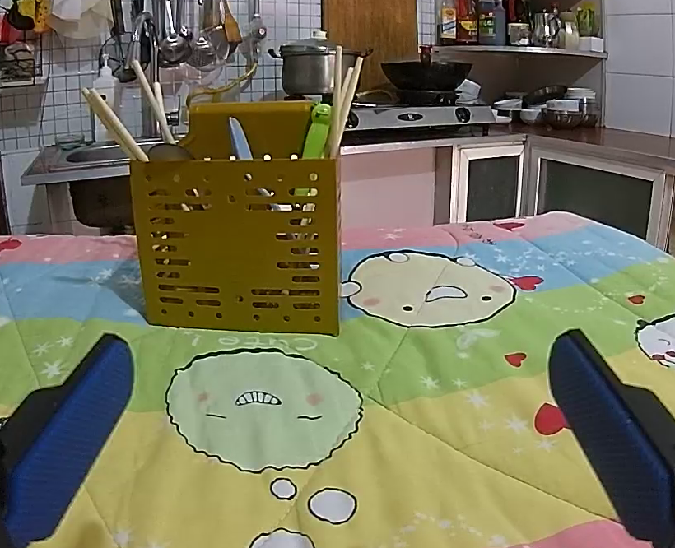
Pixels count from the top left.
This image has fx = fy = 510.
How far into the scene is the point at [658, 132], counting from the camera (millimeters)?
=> 1660 millimeters.
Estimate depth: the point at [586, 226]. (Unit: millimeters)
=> 524 millimeters.
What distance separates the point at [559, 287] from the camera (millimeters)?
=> 404 millimeters.
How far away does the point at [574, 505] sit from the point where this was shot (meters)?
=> 0.197 meters.
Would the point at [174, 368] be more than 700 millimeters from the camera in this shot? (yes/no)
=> No.
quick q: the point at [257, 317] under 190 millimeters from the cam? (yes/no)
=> No.
